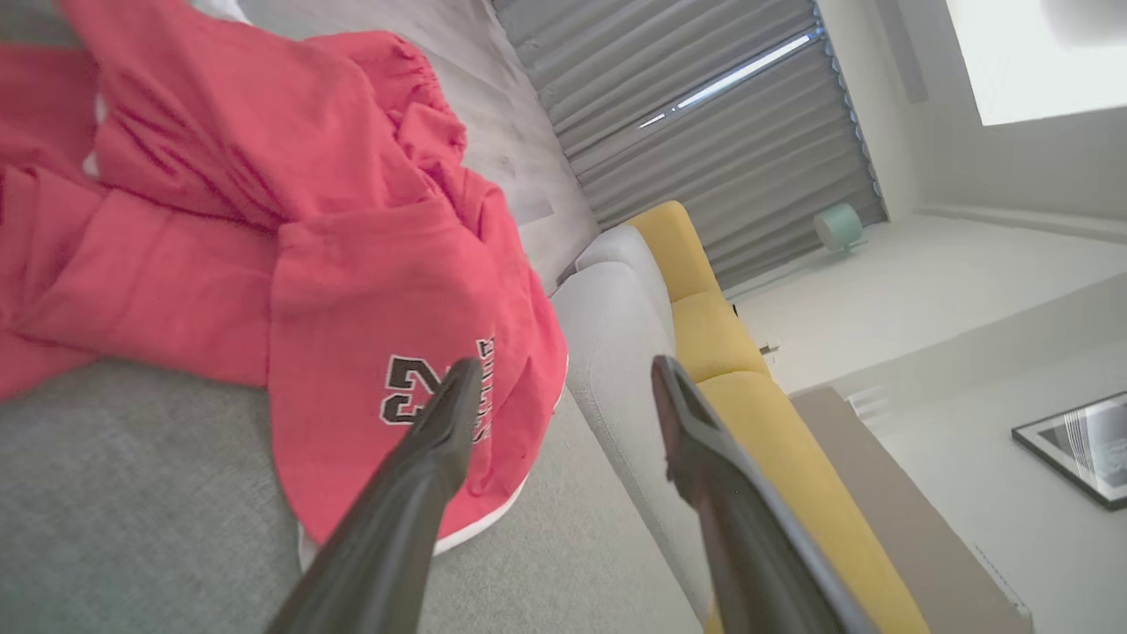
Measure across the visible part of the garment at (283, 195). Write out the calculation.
True span ≈ 16.4 cm
Opposite edges: (283, 39), (283, 485)
Apparent span = 485 - 39 = 446 px
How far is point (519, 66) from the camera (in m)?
3.117
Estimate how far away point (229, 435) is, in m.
0.138
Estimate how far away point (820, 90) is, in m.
3.028
